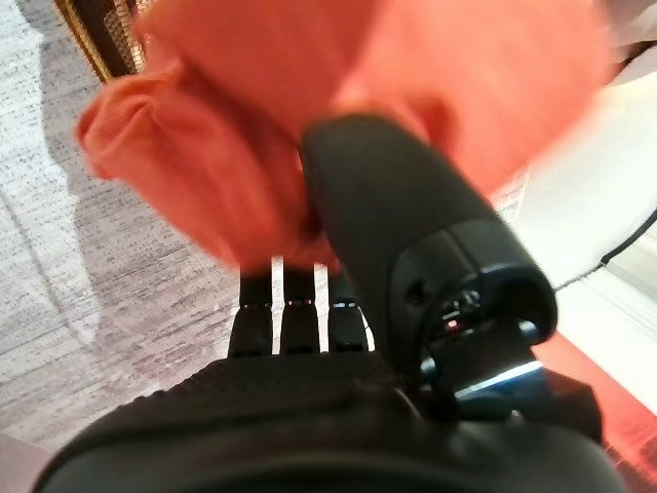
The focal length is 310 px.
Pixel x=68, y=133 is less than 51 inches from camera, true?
Yes
